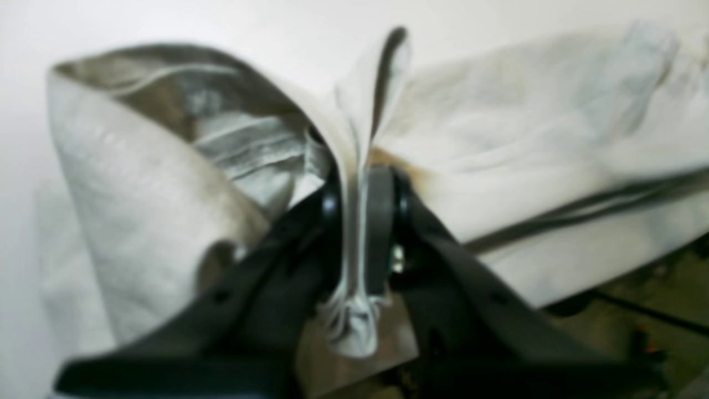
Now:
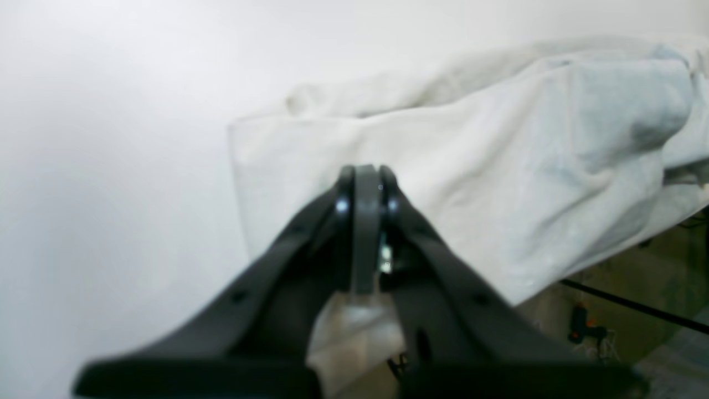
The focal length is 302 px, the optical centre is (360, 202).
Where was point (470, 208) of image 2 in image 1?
hidden
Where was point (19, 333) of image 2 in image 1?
out of view
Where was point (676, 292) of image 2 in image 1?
out of view
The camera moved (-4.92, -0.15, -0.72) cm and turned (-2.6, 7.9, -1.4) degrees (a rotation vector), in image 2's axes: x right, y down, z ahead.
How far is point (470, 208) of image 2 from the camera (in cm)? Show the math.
Same point in image 1: hidden, so can't triangulate
Depth ≈ 16.1 cm
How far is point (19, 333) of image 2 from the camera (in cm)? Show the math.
Same point in image 1: out of view, so can't triangulate
Depth ≈ 12.4 cm
